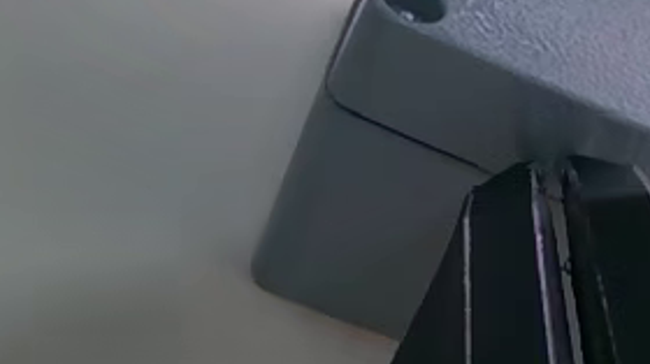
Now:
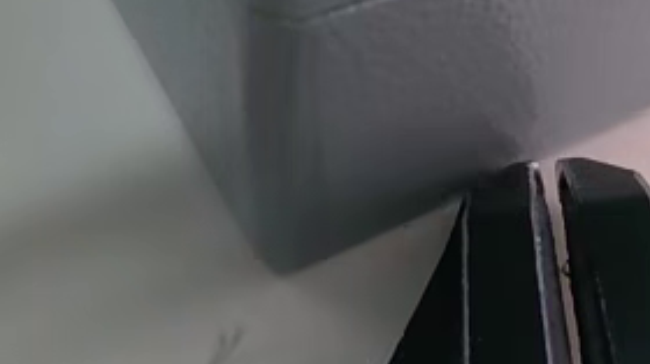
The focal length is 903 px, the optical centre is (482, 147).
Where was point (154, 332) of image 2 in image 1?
out of view
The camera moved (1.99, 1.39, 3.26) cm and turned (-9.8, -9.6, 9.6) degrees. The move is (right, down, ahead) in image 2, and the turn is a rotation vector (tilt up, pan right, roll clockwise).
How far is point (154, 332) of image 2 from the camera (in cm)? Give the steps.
Same point in image 1: out of view, so can't triangulate
Depth ~ 9.6 cm
